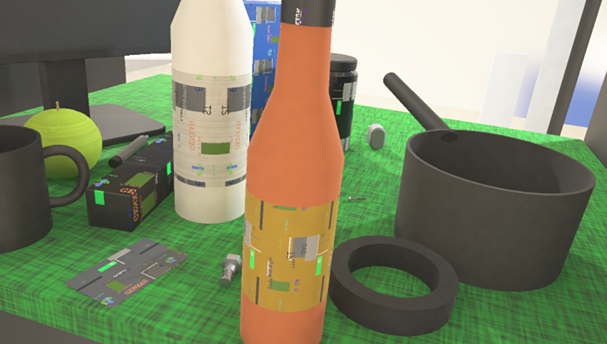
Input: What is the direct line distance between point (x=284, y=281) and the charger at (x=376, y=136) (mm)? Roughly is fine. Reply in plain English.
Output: Somewhere around 461 mm.
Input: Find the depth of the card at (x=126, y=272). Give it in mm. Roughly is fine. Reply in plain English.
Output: Looks like 386 mm.
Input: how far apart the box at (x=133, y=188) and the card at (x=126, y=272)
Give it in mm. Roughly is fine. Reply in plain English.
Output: It's about 91 mm.
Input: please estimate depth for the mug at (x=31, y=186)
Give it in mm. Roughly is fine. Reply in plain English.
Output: I'd say 399 mm.
